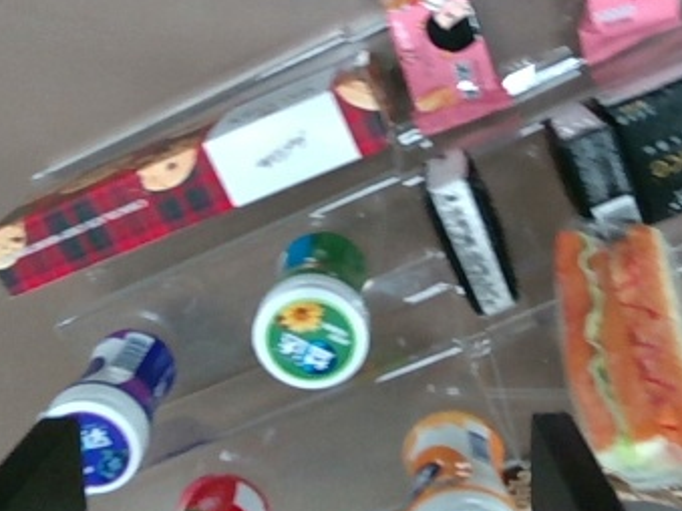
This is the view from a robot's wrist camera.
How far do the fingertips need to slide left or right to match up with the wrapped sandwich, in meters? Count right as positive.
+0.119

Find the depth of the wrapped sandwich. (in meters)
0.311

